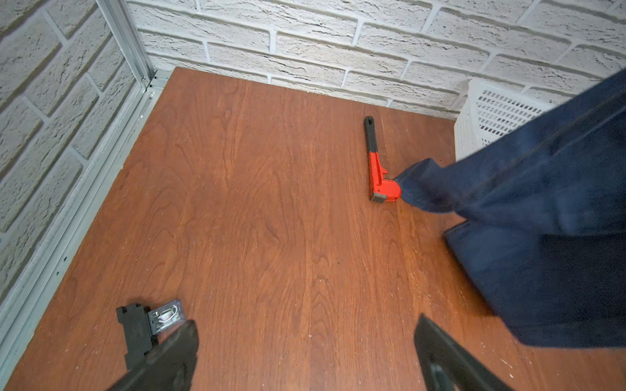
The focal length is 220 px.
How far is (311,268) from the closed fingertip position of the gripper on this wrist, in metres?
0.278

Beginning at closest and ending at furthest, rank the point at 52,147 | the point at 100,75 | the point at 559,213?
1. the point at 559,213
2. the point at 52,147
3. the point at 100,75

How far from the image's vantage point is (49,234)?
1.197ft

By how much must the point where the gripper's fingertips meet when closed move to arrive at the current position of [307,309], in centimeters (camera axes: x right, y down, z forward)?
(0.1, 10.2, 24.4)

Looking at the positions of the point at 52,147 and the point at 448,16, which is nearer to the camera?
the point at 52,147

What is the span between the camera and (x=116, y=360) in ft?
0.907

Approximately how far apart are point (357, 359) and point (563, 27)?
72.9cm

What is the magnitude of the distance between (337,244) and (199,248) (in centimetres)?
23.0

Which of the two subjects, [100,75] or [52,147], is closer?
[52,147]

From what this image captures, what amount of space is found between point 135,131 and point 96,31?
17.2 cm

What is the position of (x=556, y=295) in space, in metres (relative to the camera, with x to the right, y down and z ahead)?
(0.337, 0.115, 0.296)

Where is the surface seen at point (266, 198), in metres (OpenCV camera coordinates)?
(-0.076, -0.008, 0.411)

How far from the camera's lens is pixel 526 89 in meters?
0.556

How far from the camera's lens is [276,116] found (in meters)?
0.510

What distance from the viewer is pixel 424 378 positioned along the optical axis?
85mm

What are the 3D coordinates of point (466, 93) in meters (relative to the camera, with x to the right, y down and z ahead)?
(0.411, -0.267, 0.568)

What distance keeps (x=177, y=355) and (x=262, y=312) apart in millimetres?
270

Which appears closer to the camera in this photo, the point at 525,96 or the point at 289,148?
the point at 289,148

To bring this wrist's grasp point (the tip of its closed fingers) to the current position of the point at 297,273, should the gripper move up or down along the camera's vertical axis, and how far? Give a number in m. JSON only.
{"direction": "down", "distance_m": 0.057}

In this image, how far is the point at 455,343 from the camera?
76 mm

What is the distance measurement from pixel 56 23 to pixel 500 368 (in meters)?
0.857

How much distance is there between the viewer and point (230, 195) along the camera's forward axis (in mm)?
403

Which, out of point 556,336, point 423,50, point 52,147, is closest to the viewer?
point 556,336

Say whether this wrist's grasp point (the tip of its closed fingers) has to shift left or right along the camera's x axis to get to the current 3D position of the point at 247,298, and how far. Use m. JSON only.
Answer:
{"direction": "left", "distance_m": 0.089}

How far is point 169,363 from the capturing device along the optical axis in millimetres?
74

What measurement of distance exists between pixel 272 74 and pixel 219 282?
462 millimetres

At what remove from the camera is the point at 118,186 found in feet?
1.235
